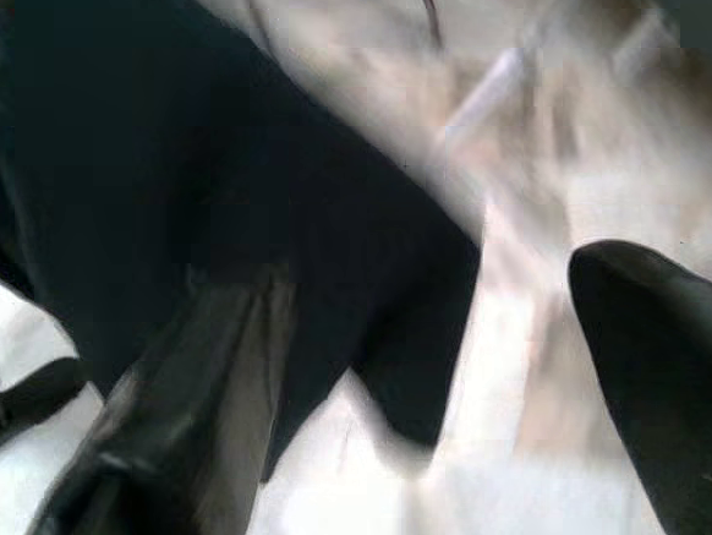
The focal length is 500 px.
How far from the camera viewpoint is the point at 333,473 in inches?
30.89

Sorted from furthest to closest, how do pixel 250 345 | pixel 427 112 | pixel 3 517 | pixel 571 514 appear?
pixel 427 112, pixel 571 514, pixel 3 517, pixel 250 345

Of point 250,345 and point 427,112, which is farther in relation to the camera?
point 427,112

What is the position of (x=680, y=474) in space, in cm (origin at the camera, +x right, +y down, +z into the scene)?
(4.5, 2.8, 6.7)

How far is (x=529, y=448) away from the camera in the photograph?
845 millimetres

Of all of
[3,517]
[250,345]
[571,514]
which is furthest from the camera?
[571,514]

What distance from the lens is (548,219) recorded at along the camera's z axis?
993 mm

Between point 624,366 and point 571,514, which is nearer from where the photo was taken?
point 624,366

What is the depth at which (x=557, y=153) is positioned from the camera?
3.506ft

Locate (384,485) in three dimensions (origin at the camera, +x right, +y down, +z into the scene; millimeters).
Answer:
(46, 350, 794)

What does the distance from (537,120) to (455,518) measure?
0.83 m

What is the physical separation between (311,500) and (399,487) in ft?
0.47

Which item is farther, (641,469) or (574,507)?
(574,507)

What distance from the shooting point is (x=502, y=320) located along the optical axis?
35.65 inches

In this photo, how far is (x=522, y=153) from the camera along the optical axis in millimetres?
1046

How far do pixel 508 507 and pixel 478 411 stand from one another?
0.512 ft

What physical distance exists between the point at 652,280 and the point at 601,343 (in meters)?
0.02

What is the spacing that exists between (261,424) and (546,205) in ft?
3.36

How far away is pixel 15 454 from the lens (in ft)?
2.26

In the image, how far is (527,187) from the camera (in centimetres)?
101.2

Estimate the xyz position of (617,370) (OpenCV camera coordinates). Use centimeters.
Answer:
(4.4, 1.7, 8.2)

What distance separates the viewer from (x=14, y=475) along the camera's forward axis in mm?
679
